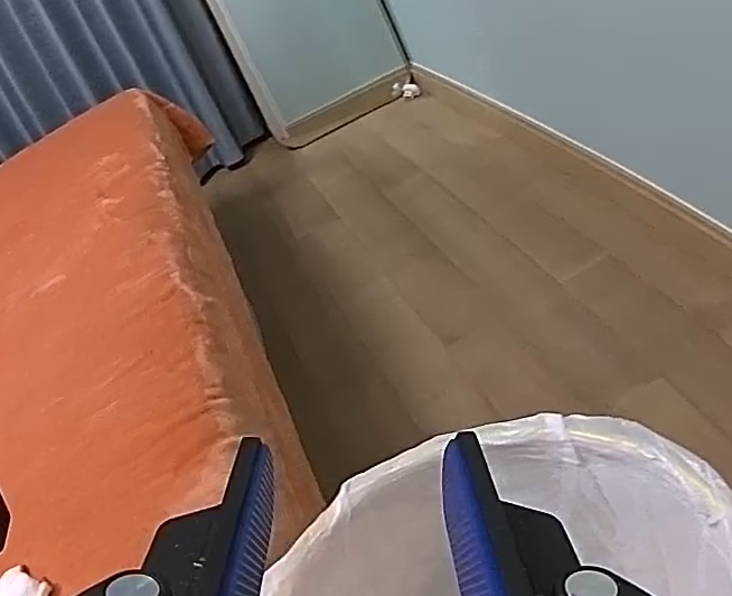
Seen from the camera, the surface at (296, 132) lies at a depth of 2.11 m.
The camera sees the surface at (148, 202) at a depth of 0.92 m.
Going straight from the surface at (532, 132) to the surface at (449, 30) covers 0.38 m.
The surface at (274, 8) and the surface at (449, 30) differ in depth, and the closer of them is the surface at (449, 30).
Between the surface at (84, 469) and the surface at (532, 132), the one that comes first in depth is the surface at (84, 469).
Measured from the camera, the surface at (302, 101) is 2.13 m away.
